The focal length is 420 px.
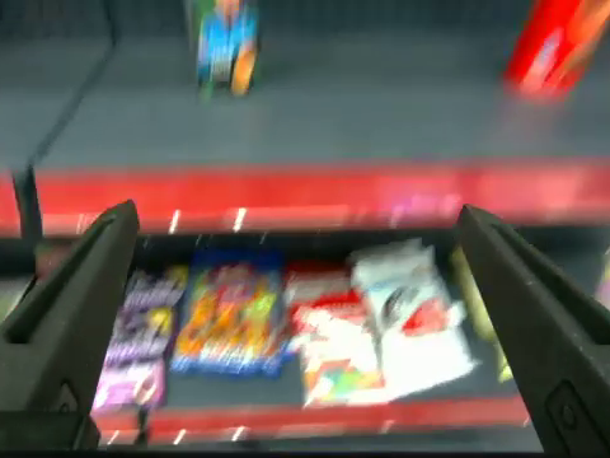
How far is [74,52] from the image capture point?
0.476 meters

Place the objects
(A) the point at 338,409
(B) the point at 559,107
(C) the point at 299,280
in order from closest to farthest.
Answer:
(B) the point at 559,107
(A) the point at 338,409
(C) the point at 299,280

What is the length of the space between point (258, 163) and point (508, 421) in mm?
596

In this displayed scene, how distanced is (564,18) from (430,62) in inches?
4.70

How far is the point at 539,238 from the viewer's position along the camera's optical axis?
0.848 meters

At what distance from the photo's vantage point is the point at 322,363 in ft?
2.033

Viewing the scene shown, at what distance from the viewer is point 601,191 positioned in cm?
33.6

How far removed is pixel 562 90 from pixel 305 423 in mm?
515

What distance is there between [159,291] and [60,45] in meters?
0.403

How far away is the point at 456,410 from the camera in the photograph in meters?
0.633

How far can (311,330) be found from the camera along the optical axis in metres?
0.641

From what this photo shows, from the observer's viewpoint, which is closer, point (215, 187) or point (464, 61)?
point (215, 187)

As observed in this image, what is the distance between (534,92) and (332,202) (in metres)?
0.249

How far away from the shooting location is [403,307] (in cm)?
67.6

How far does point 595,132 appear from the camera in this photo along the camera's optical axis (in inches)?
13.86

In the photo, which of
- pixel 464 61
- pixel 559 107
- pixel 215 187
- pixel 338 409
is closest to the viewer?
pixel 215 187

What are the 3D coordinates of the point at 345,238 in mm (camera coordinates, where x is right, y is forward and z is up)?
(72, 791, -19)

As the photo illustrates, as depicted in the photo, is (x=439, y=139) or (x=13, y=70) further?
(x=13, y=70)

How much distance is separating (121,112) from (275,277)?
42.2 centimetres

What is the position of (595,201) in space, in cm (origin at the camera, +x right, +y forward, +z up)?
(22.2, 33.9, 2.1)

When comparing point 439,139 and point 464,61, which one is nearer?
point 439,139

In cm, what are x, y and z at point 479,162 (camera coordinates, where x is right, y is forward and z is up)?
(12.7, 31.8, 4.9)

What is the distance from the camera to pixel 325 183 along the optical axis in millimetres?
310
